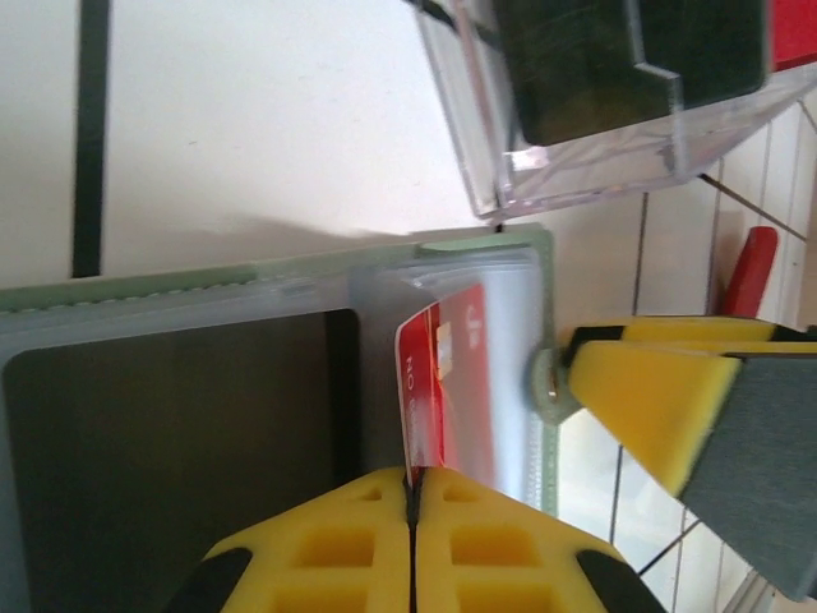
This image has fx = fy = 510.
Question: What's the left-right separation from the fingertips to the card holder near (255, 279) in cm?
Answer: left by 2.9 centimetres

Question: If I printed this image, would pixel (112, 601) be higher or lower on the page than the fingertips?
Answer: lower

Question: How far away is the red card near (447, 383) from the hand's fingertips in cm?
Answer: approx. 2.9 centimetres

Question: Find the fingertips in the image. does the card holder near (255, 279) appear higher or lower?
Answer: higher

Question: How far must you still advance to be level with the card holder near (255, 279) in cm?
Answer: approx. 1.6 centimetres

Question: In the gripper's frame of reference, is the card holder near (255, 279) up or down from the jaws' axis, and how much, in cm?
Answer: up by 3.6 centimetres

